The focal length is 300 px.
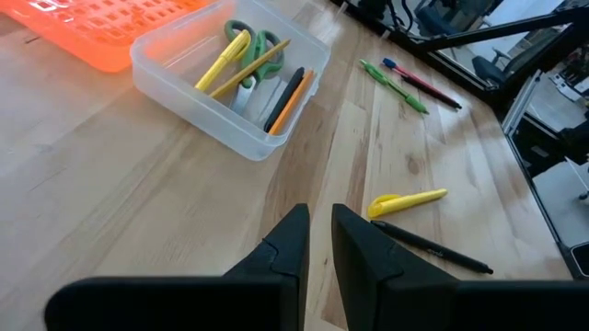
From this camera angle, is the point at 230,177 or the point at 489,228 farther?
the point at 489,228

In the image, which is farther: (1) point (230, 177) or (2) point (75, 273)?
(1) point (230, 177)

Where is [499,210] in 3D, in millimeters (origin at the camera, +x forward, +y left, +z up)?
(401, -275, -57)

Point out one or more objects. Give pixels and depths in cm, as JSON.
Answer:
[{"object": "box", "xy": [184, 101], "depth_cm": 22.3}]

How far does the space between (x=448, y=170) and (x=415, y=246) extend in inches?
6.78

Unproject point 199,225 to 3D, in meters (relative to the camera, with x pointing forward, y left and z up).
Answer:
(0.195, 0.064, -0.038)

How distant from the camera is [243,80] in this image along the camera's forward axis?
292 millimetres

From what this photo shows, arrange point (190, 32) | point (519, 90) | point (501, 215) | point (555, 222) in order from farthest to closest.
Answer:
point (519, 90) > point (555, 222) > point (501, 215) > point (190, 32)

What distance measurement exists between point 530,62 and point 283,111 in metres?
0.635

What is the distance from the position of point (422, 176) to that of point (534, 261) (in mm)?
170

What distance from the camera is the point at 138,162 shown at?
203 millimetres

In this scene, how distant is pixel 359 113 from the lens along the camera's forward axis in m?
0.388

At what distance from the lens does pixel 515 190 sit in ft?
1.529

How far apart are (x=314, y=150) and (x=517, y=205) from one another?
344 millimetres

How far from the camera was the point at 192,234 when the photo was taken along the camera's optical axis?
0.189 m

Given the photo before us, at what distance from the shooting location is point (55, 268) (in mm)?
147

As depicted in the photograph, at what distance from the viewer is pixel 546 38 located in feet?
2.000

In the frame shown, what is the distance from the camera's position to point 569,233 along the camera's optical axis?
45.1 centimetres
